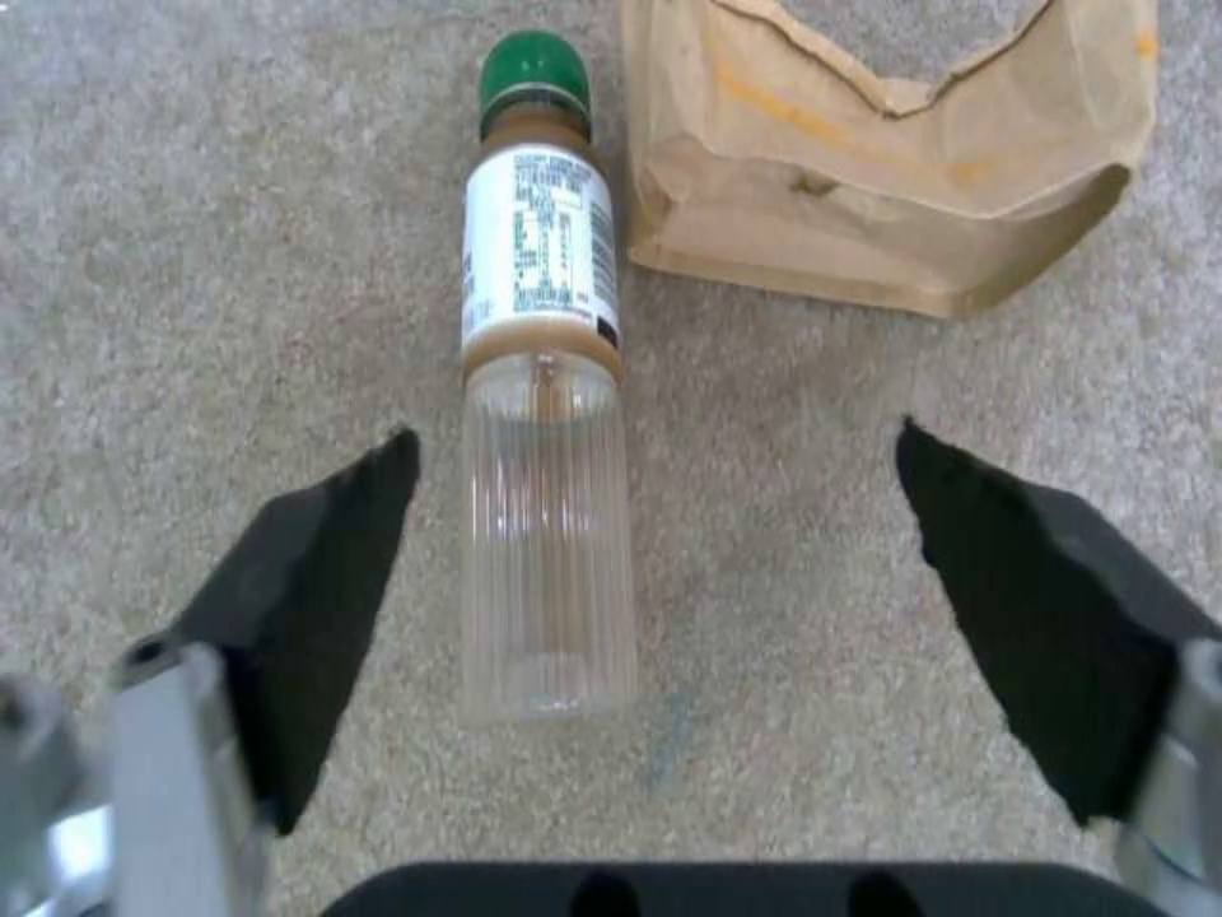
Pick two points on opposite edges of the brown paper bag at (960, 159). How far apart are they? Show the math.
Actual span ≈ 12.7 cm
Edges: (629, 159), (1141, 159)
Span in the image = 1141 - 629 = 512 px
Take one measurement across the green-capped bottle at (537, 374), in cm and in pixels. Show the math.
Actual span ≈ 4.9 cm
Edges: (463, 376), (622, 372)
Span in the image = sqrt((622 - 463)^2 + (376 - 372)^2) = 159 px
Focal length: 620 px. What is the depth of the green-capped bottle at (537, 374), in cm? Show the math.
Distance = focal length * actual span / span in the image = 620 * 4.9 / 159 = 19.1 cm
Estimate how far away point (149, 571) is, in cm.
20.7
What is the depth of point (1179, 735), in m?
0.073
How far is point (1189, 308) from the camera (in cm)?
24.9
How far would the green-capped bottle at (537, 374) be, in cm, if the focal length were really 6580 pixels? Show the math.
Distance = focal length * actual span / span in the image = 6580 * 4.9 / 159 = 202.8 cm
